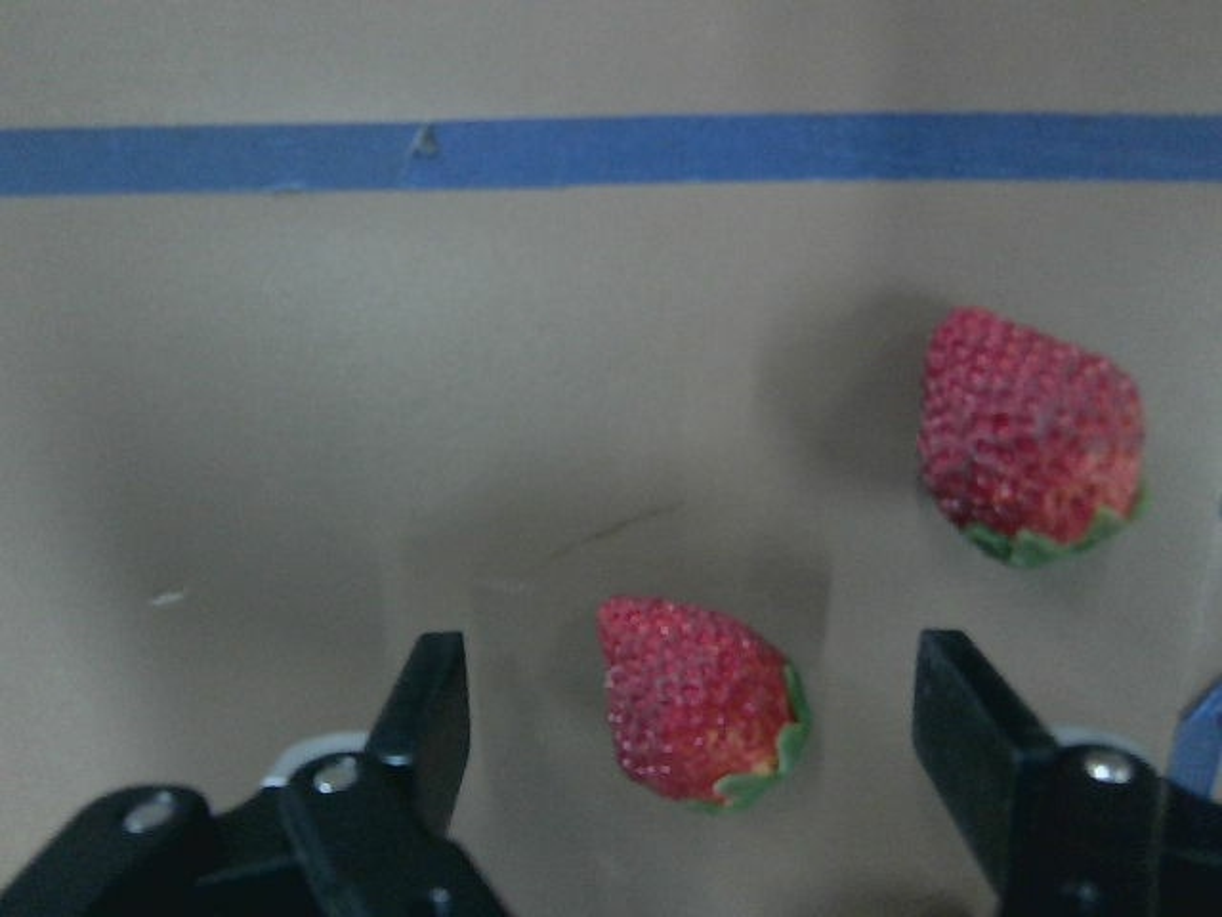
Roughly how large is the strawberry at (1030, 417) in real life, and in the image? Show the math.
Actual size ≈ 3.5 cm
Opposite edges: (1026, 566), (1034, 329)
Size in pixels = √((1034 - 1026)² + (566 - 329)²) = 237 px
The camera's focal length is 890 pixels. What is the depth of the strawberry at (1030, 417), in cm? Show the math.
Distance = focal length · actual size / size in pixels = 890 · 3.5 / 237 = 13.1 cm
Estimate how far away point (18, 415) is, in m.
0.148
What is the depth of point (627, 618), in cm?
15.1
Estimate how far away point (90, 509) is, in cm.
15.3
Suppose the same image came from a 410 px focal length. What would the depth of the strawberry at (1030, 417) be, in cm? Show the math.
Distance = focal length · actual size / size in pixels = 410 · 3.5 / 237 = 6.1 cm
